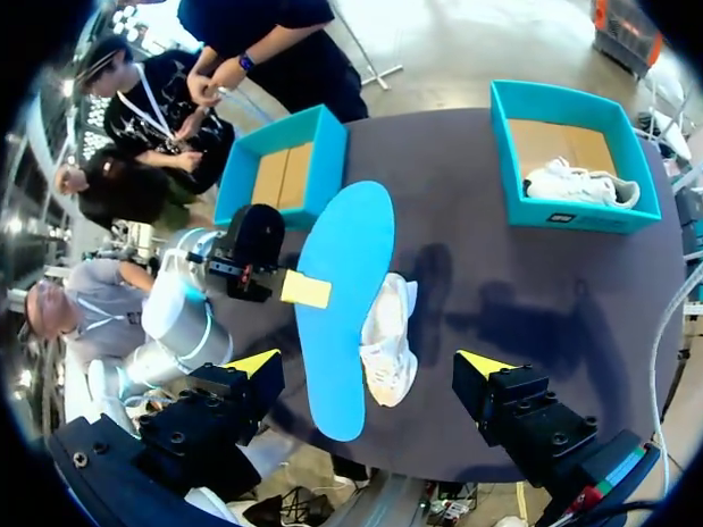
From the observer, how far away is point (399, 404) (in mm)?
477

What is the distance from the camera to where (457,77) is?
1.288m

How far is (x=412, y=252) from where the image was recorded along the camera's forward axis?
1.682ft

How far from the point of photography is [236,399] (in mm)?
68

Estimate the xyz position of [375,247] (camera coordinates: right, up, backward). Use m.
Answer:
(0.020, 0.014, -0.198)

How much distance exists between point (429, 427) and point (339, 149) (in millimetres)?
735

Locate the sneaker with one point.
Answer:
(390, 335)

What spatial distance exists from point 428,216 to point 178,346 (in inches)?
21.67

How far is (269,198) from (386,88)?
4.993 feet

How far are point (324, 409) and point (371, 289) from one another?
0.132 metres

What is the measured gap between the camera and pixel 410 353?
0.468 m

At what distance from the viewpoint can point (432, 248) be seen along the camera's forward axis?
495mm

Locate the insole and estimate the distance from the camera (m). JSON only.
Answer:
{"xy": [343, 297], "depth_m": 0.195}

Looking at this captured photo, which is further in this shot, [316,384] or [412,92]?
[412,92]

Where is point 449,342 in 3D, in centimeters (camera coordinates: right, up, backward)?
(20.3, -16.6, -45.2)

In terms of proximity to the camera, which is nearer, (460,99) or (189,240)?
(189,240)

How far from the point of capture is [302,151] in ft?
2.274

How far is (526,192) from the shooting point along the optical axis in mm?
371

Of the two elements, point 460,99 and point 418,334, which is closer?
point 418,334
